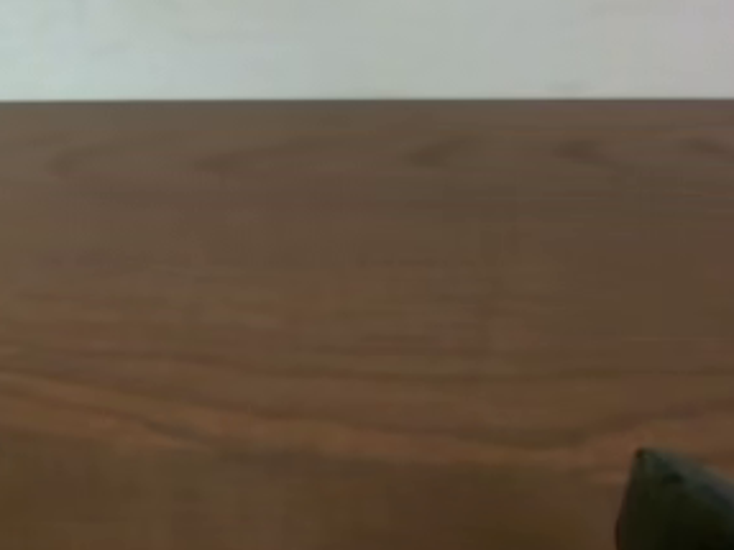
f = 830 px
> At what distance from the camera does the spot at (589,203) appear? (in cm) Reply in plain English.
The distance between the lens and the spot at (589,203) is 48.9 cm.
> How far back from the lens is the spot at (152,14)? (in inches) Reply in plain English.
From the lens, the spot at (152,14) is about 22.2 in away.
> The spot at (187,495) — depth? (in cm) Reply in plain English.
The spot at (187,495) is at a depth of 31.0 cm.
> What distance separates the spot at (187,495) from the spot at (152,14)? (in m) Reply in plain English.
The spot at (187,495) and the spot at (152,14) are 0.378 m apart.
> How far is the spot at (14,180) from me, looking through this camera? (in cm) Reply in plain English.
In this image, the depth of the spot at (14,180) is roughly 50.6 cm.
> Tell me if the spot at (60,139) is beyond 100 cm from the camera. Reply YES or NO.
NO
